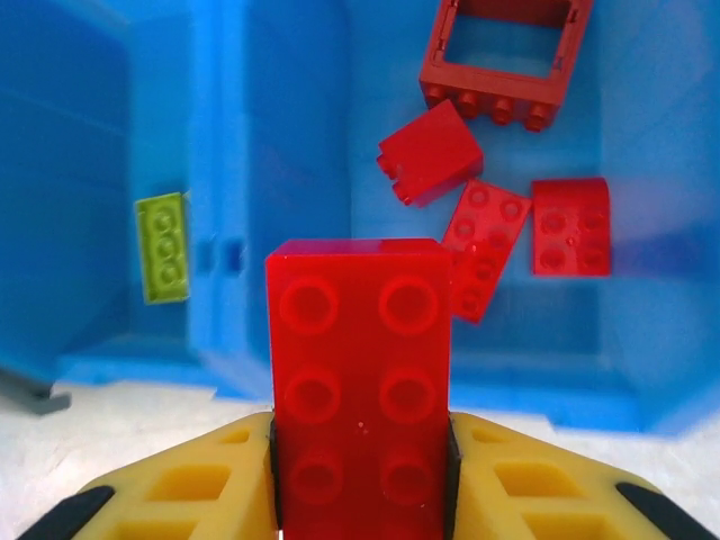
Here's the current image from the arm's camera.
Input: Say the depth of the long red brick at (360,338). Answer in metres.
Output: The estimated depth of the long red brick at (360,338) from the camera is 0.077 metres.
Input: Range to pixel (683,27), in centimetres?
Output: The range from the camera to pixel (683,27) is 13.4 centimetres.
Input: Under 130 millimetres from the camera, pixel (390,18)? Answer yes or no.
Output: no
